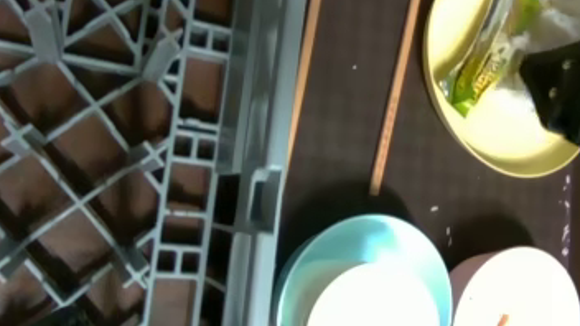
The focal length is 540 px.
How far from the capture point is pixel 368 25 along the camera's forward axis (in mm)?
382

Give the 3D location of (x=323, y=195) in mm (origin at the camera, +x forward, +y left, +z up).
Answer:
(364, -24, -22)

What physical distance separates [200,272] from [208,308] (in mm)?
22

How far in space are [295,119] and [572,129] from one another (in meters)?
0.182

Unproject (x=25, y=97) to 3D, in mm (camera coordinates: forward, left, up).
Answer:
(305, 143, 36)

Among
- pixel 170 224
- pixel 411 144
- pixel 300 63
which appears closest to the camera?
pixel 170 224

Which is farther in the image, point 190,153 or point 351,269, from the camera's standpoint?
point 190,153

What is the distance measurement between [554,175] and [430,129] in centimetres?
13.2

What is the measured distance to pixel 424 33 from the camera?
0.385 metres

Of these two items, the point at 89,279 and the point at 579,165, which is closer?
the point at 89,279

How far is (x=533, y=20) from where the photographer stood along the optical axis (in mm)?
416

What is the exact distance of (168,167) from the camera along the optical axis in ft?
1.051

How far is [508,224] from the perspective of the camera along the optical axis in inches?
16.49

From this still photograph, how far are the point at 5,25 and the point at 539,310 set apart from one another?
16.27 inches

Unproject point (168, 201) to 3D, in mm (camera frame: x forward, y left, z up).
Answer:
(326, 71, -23)

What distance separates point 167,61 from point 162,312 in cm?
14.5

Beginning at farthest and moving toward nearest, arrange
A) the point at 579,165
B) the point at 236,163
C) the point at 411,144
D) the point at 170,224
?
the point at 579,165 → the point at 411,144 → the point at 170,224 → the point at 236,163

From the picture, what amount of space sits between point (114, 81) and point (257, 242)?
138 millimetres

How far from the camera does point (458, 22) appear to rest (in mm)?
405

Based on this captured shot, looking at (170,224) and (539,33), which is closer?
(170,224)

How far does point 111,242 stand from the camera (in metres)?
0.310

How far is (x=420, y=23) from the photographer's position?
1.304ft

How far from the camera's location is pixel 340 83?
37.2cm
